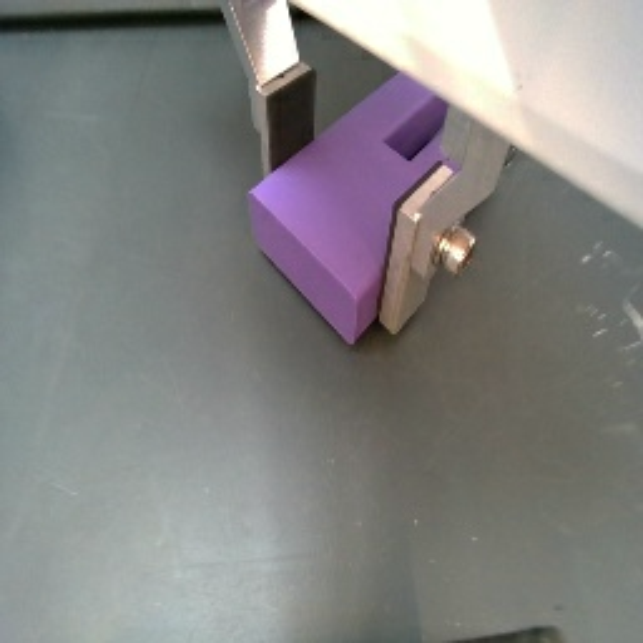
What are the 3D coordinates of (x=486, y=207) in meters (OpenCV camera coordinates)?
(0.074, -0.038, 0.169)

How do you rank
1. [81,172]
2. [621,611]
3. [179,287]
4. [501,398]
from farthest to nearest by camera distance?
[81,172] > [179,287] > [501,398] > [621,611]

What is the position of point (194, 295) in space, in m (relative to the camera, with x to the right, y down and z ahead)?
(-0.045, -0.008, 0.148)

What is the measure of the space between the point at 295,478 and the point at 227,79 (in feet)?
0.561

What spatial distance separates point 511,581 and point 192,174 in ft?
0.549

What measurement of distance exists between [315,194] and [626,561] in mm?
124

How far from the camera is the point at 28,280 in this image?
15.2cm

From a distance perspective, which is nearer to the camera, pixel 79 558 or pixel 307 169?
pixel 79 558

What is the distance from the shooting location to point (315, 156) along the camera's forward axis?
0.495 feet

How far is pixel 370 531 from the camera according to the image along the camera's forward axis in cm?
11.1

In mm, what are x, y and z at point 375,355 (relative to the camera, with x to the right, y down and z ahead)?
(21, 8, 136)

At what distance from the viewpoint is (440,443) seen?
122 mm

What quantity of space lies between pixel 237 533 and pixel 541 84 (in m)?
0.105

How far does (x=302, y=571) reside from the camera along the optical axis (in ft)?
0.349

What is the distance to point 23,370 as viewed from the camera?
0.134 meters

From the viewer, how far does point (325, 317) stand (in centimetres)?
14.1

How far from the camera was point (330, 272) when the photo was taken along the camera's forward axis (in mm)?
125

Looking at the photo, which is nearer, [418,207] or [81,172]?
[418,207]

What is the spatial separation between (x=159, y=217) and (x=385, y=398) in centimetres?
11.0

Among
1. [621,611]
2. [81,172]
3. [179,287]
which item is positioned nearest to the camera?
[621,611]

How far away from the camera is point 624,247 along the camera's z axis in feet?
0.520

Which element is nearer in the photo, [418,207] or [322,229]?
[418,207]

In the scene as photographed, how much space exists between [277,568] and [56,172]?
16.7cm
